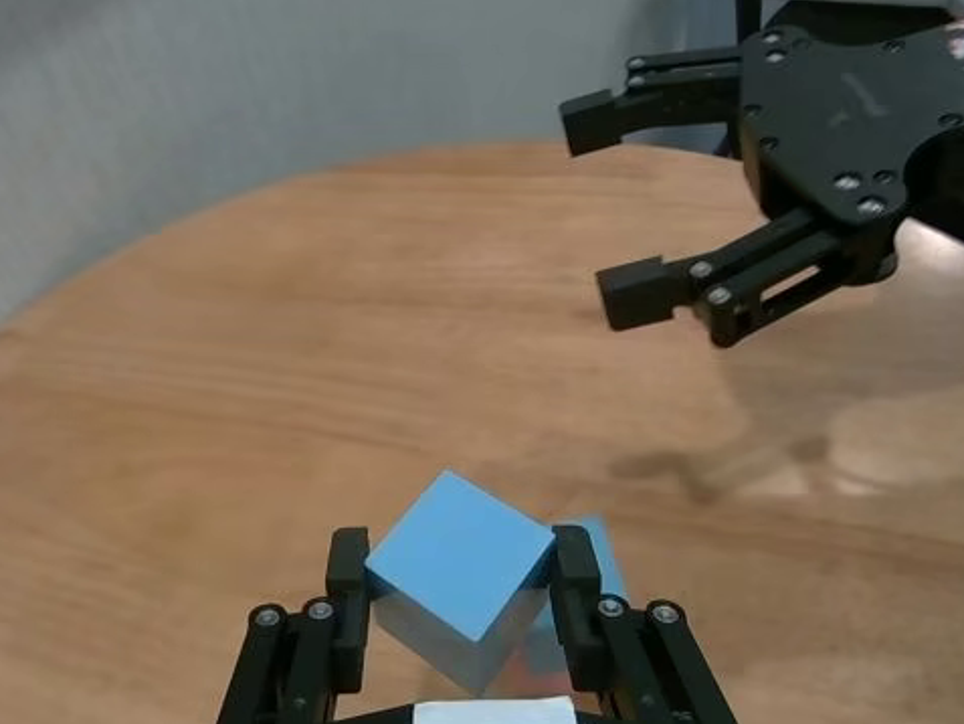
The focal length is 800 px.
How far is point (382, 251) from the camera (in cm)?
42.8
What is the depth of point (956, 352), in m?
0.313
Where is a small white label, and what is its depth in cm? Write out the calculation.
Position in the image: (482, 716)
Opposite edges: (413, 716), (574, 716)
Size in the image = 574 - 413 = 161 px
Real size: about 2.4 cm
Distance = focal length * real size / size in the image = 800 * 2.4 / 161 = 11.9 cm
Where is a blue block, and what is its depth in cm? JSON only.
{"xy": [457, 569], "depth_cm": 15.8}
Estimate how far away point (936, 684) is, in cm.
23.3
